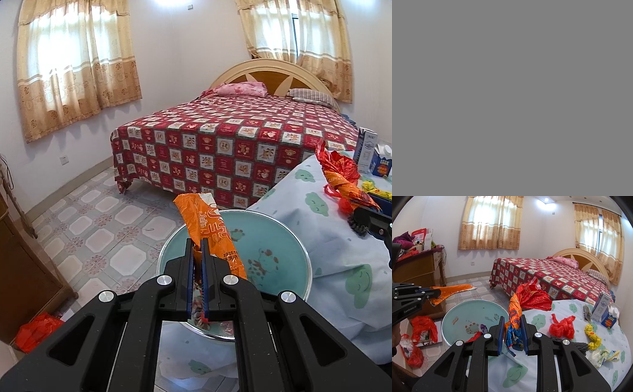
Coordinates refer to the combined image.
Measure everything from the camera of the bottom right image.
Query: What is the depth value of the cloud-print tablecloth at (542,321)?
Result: around 27.0 centimeters
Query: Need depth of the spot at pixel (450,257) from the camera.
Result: around 156.1 centimeters
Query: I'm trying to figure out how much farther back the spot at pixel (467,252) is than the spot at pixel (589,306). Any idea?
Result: around 137.0 centimeters
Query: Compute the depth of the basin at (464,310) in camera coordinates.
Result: around 33.3 centimeters
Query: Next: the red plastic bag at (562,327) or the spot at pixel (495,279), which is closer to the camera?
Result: the red plastic bag at (562,327)
